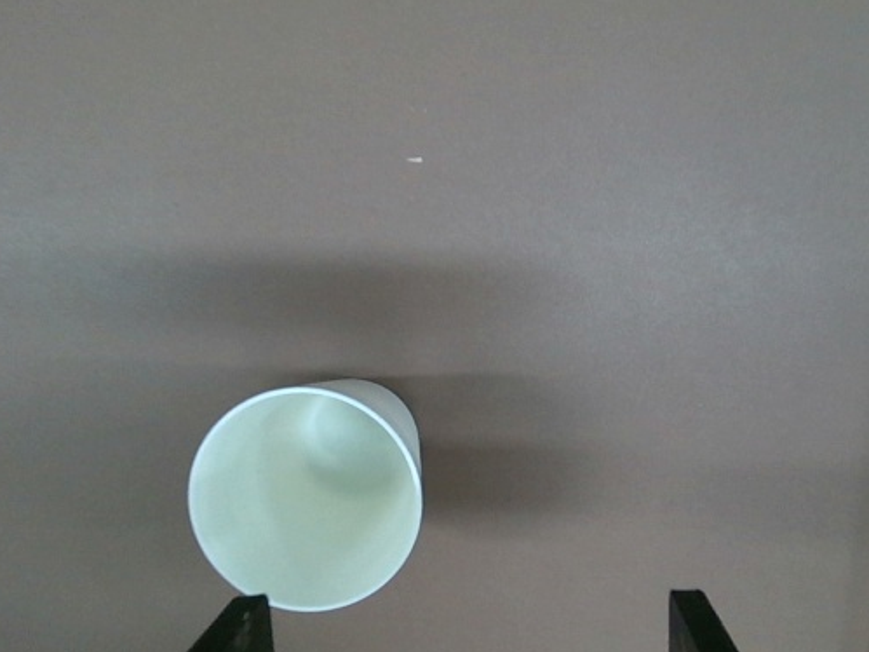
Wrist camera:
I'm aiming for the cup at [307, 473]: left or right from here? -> Left.
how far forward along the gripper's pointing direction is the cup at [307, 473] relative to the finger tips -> Approximately 13.1 centimeters.
